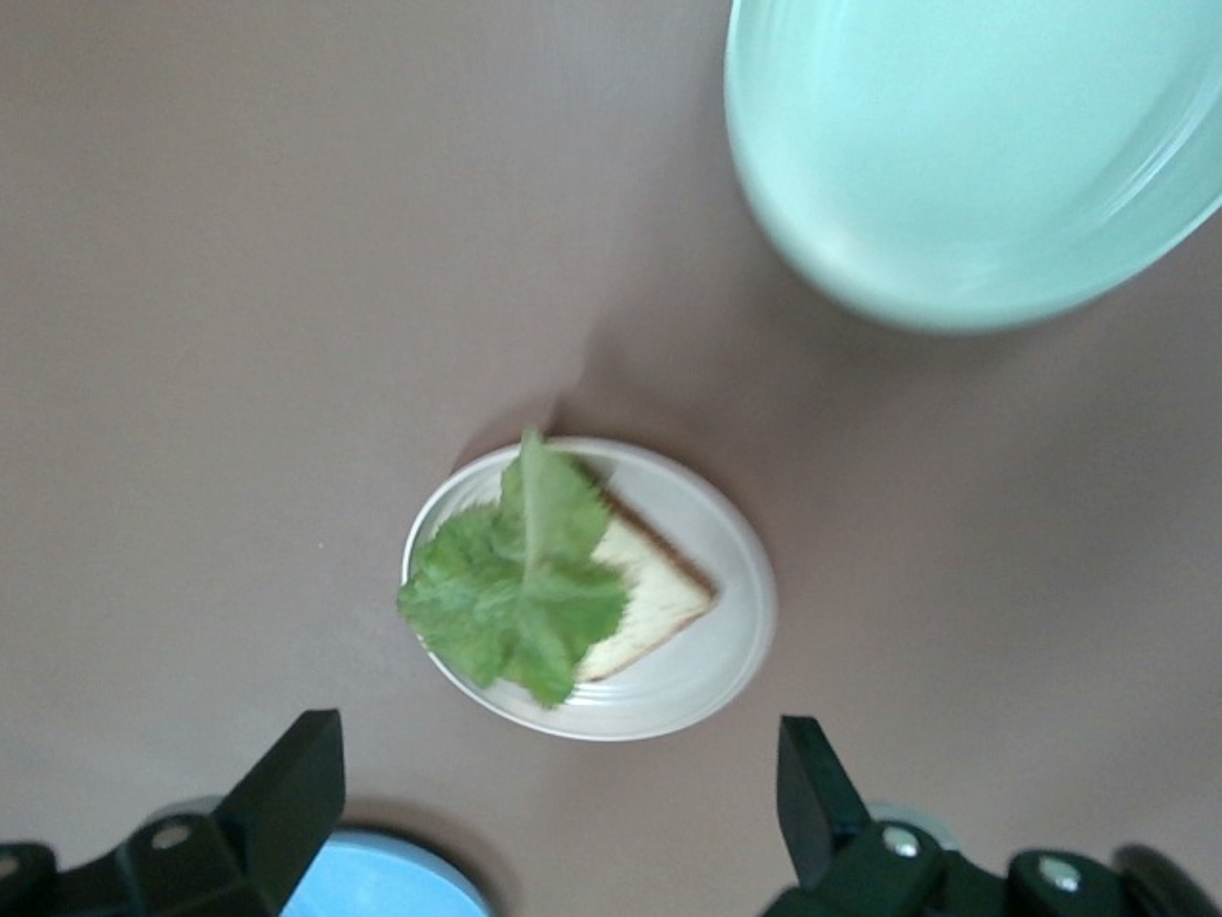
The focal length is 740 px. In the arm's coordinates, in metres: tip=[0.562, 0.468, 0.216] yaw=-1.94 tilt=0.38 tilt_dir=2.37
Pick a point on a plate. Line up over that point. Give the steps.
Plate: pixel (707, 663)
Where the gripper would land: (659, 380)
Offset right in the picture ≈ 0.033 m
Offset up in the picture ≈ -0.168 m
Picture right, in the arm's axes = (cos(yaw), sin(yaw)) = (cos(-1.94), sin(-1.94)) = (-0.361, -0.933)
Picture up, in the arm's axes = (-sin(yaw), cos(yaw)) = (0.933, -0.361)
Move = offset right * picture right + offset up * picture up = 0.033 * (-0.361, -0.933) + (-0.168) * (0.933, -0.361) = (-0.169, 0.030) m
Goal = tip + move = (0.562, 0.468) + (-0.169, 0.030) = (0.393, 0.498) m
Distance to move = sqrt((-0.169)^2 + 0.030^2) = 0.172 m
Lined up to begin with (within 0.02 m)? 0.172 >= 0.02, so no
